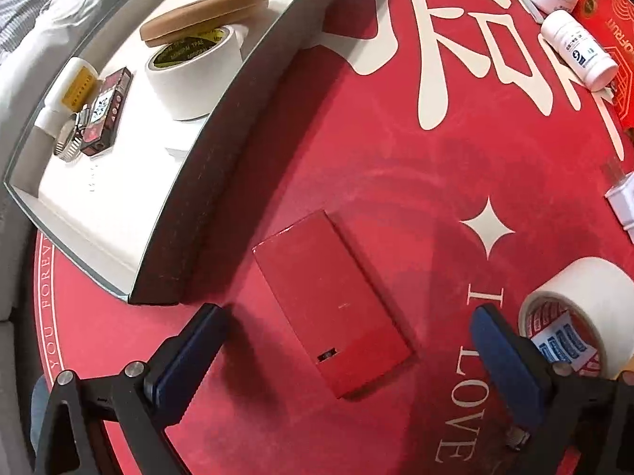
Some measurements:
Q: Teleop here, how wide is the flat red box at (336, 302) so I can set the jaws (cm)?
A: 3.4 cm
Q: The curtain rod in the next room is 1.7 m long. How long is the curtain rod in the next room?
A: 1.7 m
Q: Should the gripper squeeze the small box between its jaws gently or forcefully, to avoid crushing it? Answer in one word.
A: Gently
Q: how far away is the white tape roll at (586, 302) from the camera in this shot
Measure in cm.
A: 6.7 cm
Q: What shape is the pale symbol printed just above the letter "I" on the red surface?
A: A four-pointed star
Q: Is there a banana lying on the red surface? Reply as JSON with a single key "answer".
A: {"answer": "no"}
